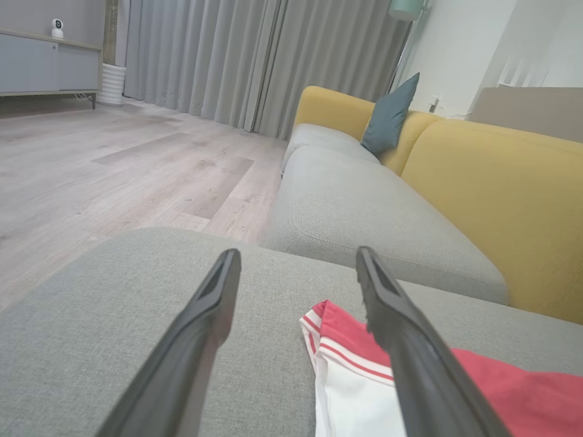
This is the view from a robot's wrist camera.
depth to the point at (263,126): 144.4 in
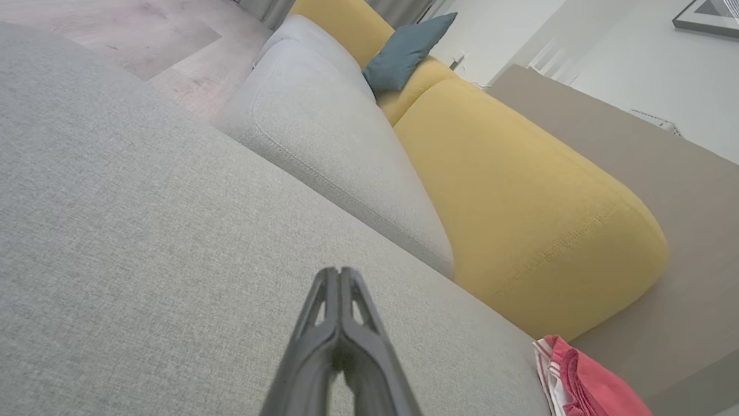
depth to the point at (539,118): 59.0 in
